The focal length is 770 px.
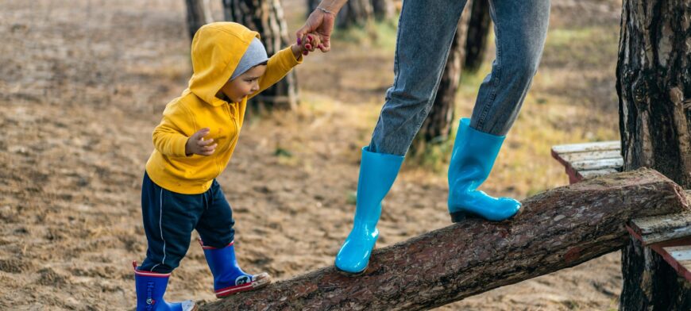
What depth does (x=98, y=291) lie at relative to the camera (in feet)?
12.5

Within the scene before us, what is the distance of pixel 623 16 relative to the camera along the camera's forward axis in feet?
10.3

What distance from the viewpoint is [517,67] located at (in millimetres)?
2742

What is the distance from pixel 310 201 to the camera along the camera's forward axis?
579cm

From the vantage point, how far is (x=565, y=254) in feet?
9.66

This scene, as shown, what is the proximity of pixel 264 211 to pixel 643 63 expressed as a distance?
122 inches

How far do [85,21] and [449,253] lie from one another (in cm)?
1002

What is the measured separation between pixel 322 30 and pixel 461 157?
2.44 ft

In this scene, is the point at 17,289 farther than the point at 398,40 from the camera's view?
Yes

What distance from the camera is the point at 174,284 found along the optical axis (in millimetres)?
4109

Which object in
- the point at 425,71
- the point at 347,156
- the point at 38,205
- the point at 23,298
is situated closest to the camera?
the point at 425,71

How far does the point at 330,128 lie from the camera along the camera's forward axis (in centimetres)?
754

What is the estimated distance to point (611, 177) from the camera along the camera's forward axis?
3088 mm

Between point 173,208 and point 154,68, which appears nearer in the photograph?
point 173,208

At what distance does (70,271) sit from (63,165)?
6.20 feet

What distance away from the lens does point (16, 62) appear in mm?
8719

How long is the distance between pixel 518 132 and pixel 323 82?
2807 millimetres

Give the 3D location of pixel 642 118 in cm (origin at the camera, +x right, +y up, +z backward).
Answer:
(120, 15, -312)

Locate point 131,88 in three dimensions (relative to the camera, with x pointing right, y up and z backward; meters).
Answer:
(-2.31, 0.72, -8.30)

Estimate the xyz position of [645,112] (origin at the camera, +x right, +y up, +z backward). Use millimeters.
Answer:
(1207, 174, -3100)

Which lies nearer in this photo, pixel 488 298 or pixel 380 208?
pixel 380 208

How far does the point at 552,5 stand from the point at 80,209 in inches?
405

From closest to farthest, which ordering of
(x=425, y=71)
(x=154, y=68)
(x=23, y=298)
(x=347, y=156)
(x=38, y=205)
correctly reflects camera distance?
(x=425, y=71), (x=23, y=298), (x=38, y=205), (x=347, y=156), (x=154, y=68)
